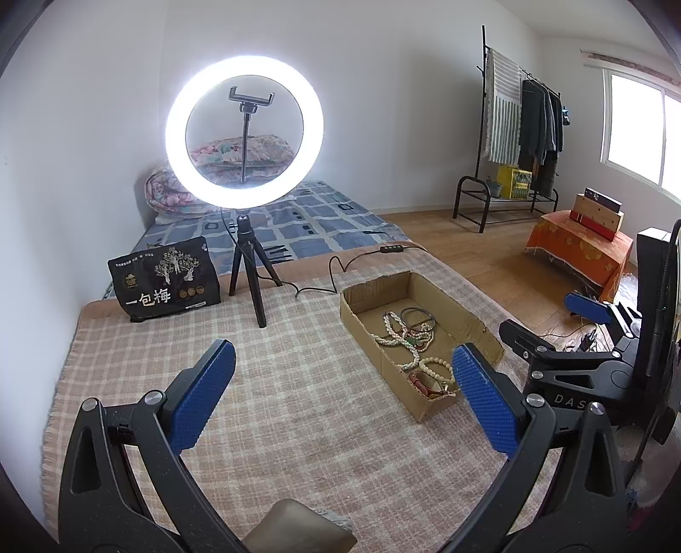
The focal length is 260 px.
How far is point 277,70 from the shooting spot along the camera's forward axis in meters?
0.305

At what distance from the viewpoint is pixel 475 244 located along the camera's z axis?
1598 mm

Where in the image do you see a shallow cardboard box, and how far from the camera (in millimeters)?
(458,313), 426 millimeters

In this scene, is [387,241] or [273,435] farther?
[387,241]

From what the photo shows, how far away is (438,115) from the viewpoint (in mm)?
1755

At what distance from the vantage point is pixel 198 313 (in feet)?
1.584

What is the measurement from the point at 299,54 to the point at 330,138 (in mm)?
633

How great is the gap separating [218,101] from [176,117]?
124.2 centimetres

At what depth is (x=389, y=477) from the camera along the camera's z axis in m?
0.234

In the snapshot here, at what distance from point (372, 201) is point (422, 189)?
47.9cm

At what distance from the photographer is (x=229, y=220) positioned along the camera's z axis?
100.5 cm

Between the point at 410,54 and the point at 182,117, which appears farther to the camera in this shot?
the point at 410,54

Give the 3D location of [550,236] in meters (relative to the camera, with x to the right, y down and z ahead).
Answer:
(1.349, -0.206, 1.285)

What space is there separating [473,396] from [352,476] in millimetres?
249

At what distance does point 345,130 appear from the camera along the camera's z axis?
1.595m

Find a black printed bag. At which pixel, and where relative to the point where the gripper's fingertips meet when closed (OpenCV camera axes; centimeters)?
[164, 279], offset (-35.8, -1.3, 31.6)

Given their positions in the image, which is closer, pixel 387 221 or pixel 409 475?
pixel 409 475

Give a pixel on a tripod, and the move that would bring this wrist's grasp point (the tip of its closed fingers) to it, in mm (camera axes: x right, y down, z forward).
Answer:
[245, 132], offset (-151, -250, 225)

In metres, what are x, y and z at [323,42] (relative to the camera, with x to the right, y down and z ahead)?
(-0.115, -1.450, 1.217)

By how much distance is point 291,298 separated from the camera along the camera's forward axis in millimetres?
540
